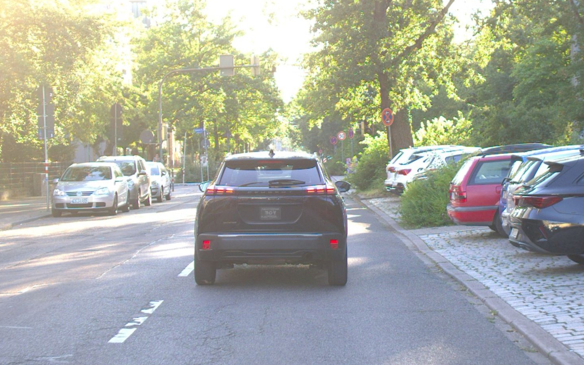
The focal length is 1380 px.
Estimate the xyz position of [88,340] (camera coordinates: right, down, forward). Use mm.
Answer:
(-1617, 1241, 10979)

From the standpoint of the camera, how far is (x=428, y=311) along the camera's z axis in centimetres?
1349

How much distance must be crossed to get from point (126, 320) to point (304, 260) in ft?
10.3

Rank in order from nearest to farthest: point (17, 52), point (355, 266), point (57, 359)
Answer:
point (57, 359)
point (355, 266)
point (17, 52)

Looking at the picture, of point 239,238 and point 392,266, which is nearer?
point 239,238

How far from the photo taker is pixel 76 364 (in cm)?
988

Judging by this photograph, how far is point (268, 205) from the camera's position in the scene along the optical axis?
1496cm

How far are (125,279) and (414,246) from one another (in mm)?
8306

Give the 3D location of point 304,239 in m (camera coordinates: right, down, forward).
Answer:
(0.14, 0.61, 14.88)

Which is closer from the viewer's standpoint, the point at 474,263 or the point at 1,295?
the point at 1,295

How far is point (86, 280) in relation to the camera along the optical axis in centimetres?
1649

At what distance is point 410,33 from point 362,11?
3.41 meters

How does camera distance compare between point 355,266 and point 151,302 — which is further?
point 355,266

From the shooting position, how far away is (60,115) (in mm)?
40634

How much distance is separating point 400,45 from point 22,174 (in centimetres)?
1808

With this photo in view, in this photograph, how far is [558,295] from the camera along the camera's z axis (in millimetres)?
14513

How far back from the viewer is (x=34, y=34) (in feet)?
135

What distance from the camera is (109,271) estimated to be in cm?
1759

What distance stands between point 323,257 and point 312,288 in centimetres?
58

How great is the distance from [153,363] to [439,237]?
51.3 feet

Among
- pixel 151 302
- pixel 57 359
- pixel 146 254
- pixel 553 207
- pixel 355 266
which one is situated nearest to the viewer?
pixel 57 359

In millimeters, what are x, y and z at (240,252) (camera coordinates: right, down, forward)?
(-551, 750, 14935)

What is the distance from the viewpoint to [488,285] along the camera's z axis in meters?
16.3
